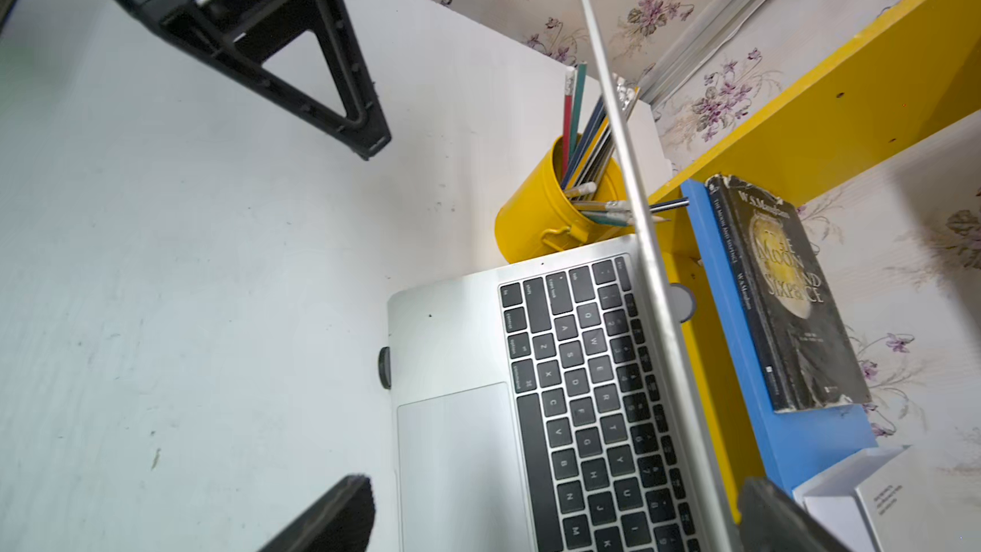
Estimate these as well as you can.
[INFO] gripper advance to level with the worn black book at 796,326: 24.2 centimetres
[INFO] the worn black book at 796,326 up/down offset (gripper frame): 11.1 centimetres down
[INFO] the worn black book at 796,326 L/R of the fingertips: right
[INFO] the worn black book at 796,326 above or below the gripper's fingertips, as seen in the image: above
